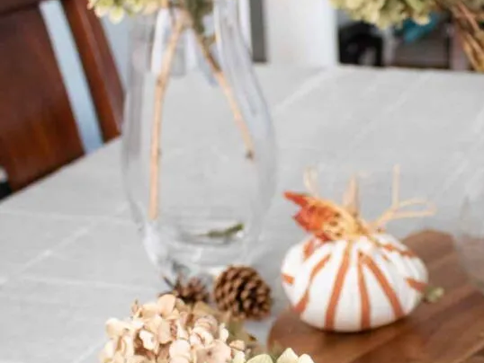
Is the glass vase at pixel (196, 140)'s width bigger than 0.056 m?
yes
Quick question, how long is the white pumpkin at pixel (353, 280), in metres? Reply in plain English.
It's about 0.12 m long.
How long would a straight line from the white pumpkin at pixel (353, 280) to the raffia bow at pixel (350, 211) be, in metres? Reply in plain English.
Roughly 0.07 m.
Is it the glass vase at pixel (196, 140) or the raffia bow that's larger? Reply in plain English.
The glass vase is the larger one.
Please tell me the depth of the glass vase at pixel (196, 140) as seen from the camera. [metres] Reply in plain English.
1.42 m.
